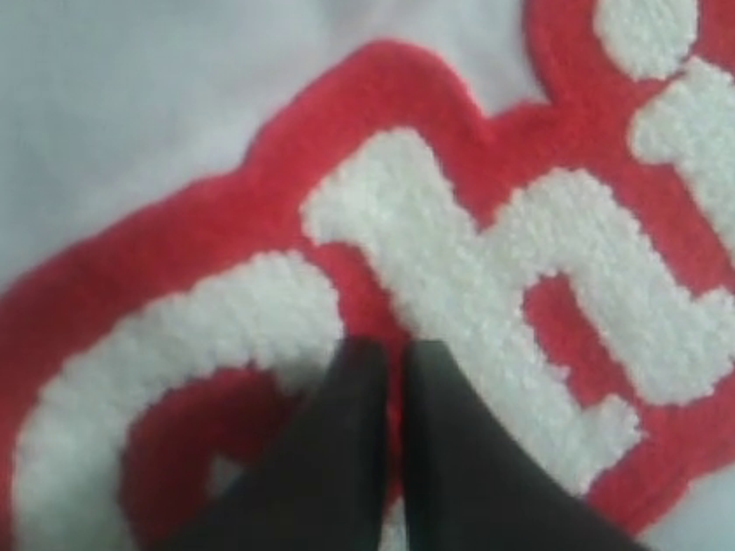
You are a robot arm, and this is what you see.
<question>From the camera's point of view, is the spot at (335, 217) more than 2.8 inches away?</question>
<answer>Yes.</answer>
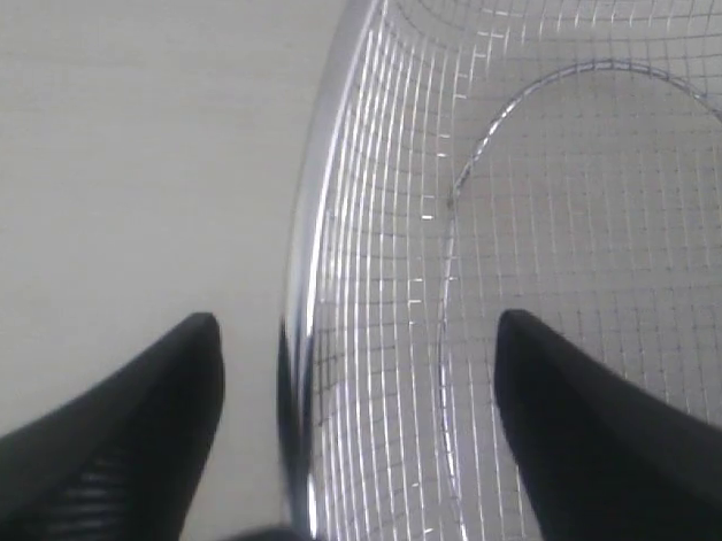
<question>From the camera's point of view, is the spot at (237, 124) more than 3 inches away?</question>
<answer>Yes.</answer>
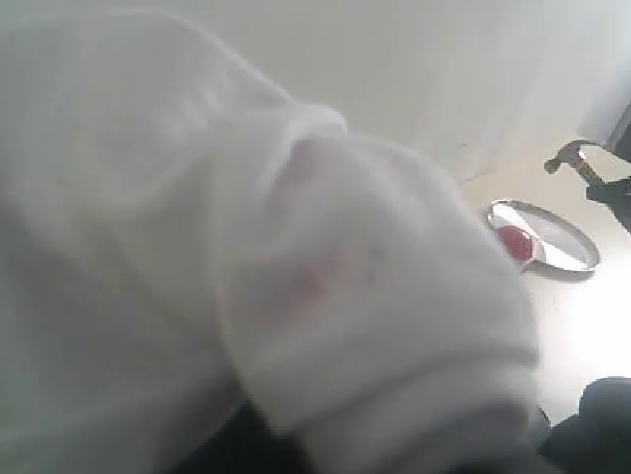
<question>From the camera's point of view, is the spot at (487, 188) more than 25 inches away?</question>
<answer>Yes.</answer>
